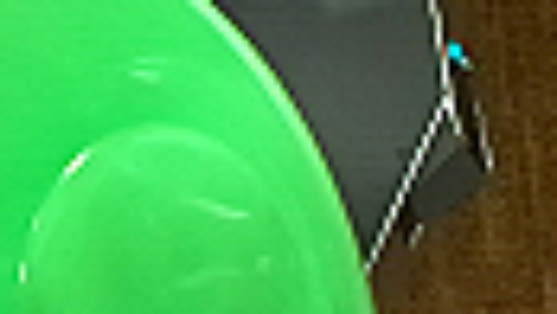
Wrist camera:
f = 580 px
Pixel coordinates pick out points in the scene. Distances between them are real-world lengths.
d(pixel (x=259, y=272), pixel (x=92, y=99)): 73mm
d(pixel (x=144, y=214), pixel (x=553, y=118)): 666mm
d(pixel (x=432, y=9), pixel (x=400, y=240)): 207mm
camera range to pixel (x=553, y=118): 721mm
